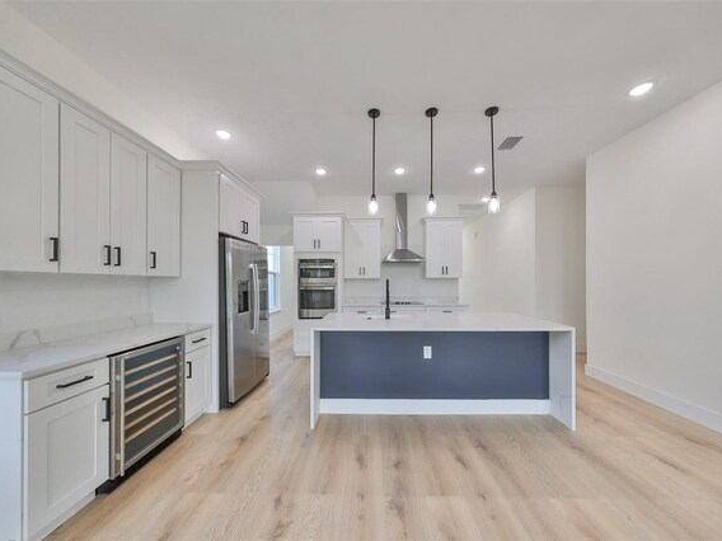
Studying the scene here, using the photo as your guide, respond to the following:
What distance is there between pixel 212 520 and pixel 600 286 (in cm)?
453

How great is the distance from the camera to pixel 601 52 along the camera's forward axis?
84.7 inches

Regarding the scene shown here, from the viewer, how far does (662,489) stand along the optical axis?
6.10ft

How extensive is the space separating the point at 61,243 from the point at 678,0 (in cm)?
389

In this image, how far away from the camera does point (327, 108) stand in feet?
9.31

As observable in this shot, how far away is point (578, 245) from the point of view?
207 inches

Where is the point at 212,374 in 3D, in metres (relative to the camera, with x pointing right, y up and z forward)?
(-1.44, -1.01, 2.97)

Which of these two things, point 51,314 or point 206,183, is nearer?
point 51,314

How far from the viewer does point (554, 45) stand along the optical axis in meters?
2.08

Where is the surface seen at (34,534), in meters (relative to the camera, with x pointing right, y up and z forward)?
(-1.55, -1.25, 1.45)

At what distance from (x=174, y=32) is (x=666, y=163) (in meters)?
4.37

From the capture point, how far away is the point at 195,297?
299cm

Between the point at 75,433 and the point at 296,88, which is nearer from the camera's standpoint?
the point at 75,433

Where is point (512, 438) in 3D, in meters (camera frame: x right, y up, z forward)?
(1.24, -1.37, 2.47)

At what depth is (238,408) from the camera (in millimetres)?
3076

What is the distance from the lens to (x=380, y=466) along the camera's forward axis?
2098 mm

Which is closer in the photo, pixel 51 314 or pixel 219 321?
pixel 51 314

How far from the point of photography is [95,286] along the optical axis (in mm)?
2415

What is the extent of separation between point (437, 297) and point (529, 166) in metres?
2.61

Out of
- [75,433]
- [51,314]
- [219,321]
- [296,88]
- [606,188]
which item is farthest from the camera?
[606,188]

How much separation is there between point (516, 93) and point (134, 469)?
4.10 metres

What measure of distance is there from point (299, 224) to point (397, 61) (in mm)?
3308

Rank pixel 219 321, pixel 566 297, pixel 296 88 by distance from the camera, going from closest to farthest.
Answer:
pixel 296 88 < pixel 219 321 < pixel 566 297
